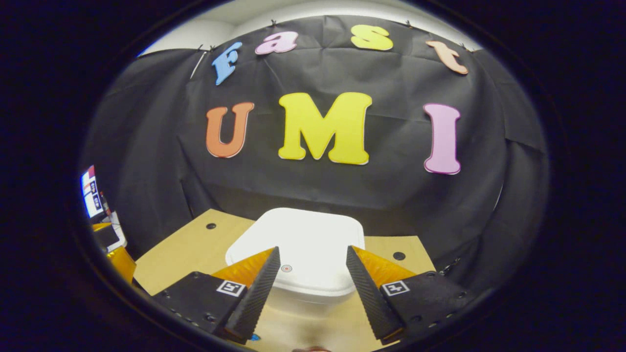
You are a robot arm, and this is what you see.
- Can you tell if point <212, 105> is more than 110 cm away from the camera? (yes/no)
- no
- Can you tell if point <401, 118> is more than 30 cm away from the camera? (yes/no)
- yes
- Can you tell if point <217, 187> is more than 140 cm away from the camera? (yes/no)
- no
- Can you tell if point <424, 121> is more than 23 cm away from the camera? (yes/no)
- yes
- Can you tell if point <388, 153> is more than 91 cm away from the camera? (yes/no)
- no
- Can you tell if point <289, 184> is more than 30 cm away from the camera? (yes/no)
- yes
